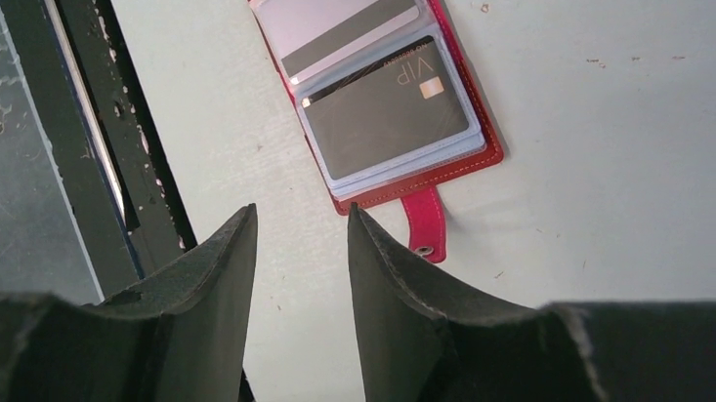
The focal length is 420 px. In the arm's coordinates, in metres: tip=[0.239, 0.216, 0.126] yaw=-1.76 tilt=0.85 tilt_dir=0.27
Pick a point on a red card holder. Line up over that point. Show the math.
Red card holder: pixel (421, 181)
Where the gripper would land: (385, 171)
Offset right in the picture ~ 0.020 m
Offset up in the picture ~ -0.004 m
Picture right, in the arm's axes = (cos(yaw), sin(yaw)) = (cos(-1.76), sin(-1.76)) = (-0.188, -0.982)
Picture up, in the arm's axes = (-sin(yaw), cos(yaw)) = (0.982, -0.188)
Move = offset right * picture right + offset up * picture up = 0.020 * (-0.188, -0.982) + (-0.004) * (0.982, -0.188) = (-0.008, -0.019) m
Goal = tip + move = (0.239, 0.216) + (-0.008, -0.019) = (0.231, 0.197) m
Distance to move = sqrt((-0.008)**2 + (-0.019)**2) = 0.021 m
Lined up before moving (within 0.02 m)? 0.021 >= 0.02, so no
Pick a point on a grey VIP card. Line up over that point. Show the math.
Grey VIP card: pixel (389, 109)
Where the gripper would land: (385, 171)
Offset right in the picture ~ 0.001 m
Offset up in the picture ~ 0.036 m
Picture right, in the arm's axes = (cos(yaw), sin(yaw)) = (cos(-1.76), sin(-1.76)) = (-0.188, -0.982)
Picture up, in the arm's axes = (-sin(yaw), cos(yaw)) = (0.982, -0.188)
Move = offset right * picture right + offset up * picture up = 0.001 * (-0.188, -0.982) + 0.036 * (0.982, -0.188) = (0.035, -0.008) m
Goal = tip + move = (0.239, 0.216) + (0.035, -0.008) = (0.274, 0.208) m
Distance to move = sqrt(0.035**2 + (-0.008)**2) = 0.036 m
Lined up before moving (within 0.02 m)? 0.036 >= 0.02, so no
